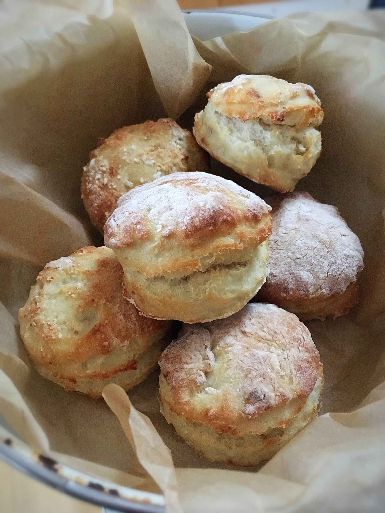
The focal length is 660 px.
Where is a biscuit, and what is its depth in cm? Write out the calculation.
Position in the image: (190, 245)
Edges: (106, 242), (267, 252)
Apparent size = sqrt((267 - 106)^2 + (252 - 242)^2) = 161 px
Real size: about 6.6 cm
Distance from the camera = focal length * real size / apparent size = 660 * 6.6 / 161 = 27.1 cm
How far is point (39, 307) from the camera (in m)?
0.291
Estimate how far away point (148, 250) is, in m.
0.266
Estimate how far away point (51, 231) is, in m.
0.319
